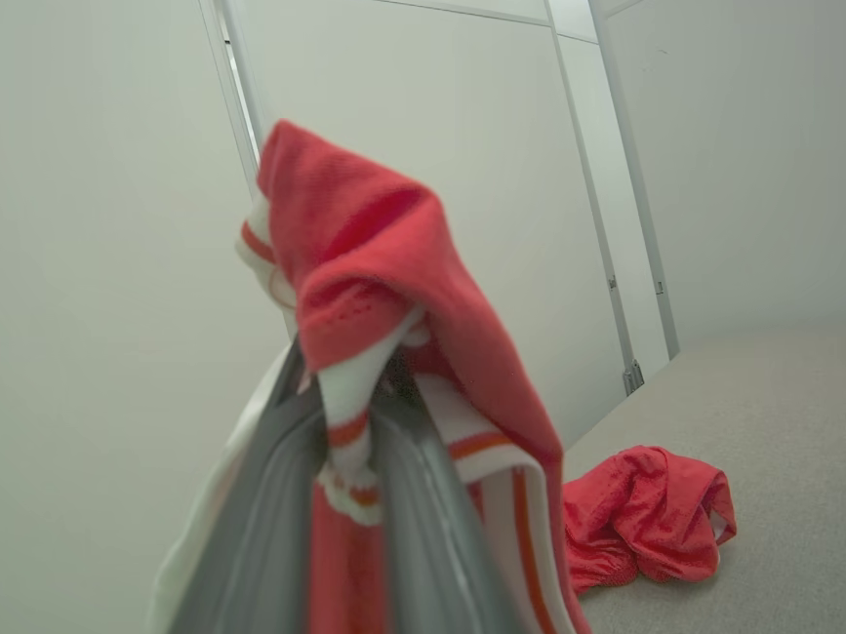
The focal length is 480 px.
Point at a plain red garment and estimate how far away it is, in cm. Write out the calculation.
Pixel: (640, 519)
Edges: (641, 446), (656, 582)
Span in the image = √((656 - 641)² + (582 - 446)²) = 137 px
Physical span ≈ 12.4 cm
Depth = focal length × physical span / span in the image = 480 × 12.4 / 137 = 43.4 cm
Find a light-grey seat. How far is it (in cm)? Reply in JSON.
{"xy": [825, 450], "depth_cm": 55.2}
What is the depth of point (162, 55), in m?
0.66
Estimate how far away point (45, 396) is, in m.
0.56
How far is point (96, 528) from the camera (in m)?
0.58
